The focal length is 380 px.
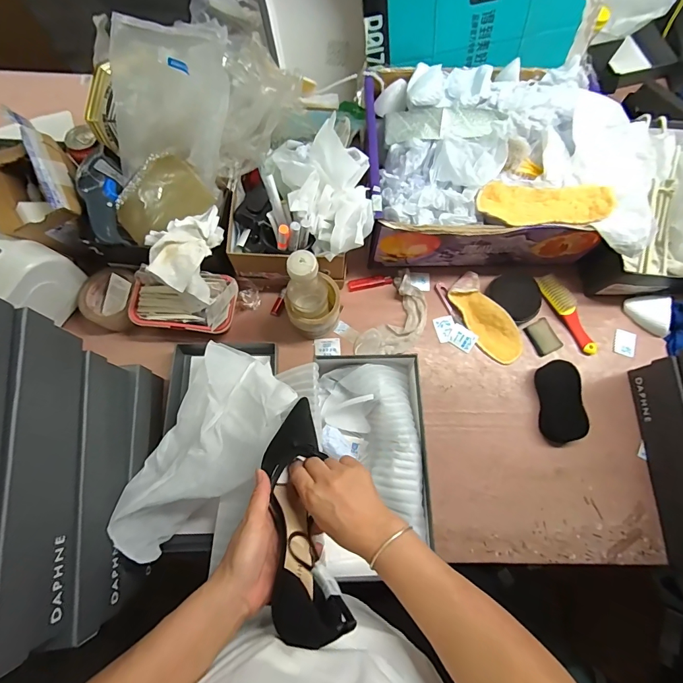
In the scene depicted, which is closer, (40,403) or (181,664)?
(181,664)

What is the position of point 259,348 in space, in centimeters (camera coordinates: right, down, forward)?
(-13.5, 1.1, 63.1)

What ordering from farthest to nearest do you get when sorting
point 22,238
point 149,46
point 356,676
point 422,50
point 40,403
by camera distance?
1. point 422,50
2. point 22,238
3. point 149,46
4. point 40,403
5. point 356,676

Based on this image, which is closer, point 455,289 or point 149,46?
point 149,46

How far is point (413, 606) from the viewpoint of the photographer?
351mm

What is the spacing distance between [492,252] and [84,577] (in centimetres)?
70.7

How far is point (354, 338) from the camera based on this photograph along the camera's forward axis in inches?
26.36

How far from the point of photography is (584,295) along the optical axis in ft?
2.324

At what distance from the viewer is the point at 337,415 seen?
0.584 metres

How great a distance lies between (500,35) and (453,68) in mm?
82

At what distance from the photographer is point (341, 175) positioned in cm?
56.3

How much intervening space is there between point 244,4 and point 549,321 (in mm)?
786

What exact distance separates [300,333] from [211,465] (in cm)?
26.3

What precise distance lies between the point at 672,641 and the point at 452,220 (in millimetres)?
922

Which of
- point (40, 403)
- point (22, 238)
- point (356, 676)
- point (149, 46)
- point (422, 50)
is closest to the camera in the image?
point (356, 676)

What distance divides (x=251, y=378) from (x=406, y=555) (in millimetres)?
294

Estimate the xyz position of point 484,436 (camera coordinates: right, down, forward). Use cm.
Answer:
(23.7, 15.7, 63.5)

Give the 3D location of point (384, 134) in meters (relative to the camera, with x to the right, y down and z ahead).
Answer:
(0.075, -0.361, 0.669)

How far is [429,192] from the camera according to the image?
571 mm

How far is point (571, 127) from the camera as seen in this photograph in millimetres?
597

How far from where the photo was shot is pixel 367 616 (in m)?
0.427

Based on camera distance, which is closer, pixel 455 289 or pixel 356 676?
pixel 356 676

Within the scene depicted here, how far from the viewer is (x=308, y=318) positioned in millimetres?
602
